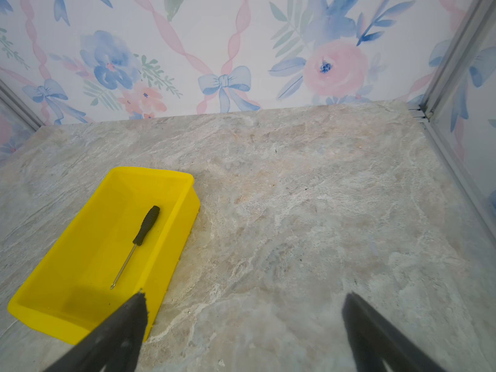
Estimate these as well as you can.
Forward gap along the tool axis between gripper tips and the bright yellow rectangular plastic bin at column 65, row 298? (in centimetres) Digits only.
16.1
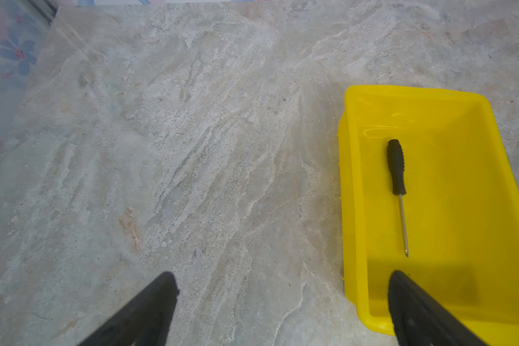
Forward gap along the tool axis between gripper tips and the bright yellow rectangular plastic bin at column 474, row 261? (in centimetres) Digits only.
11.9
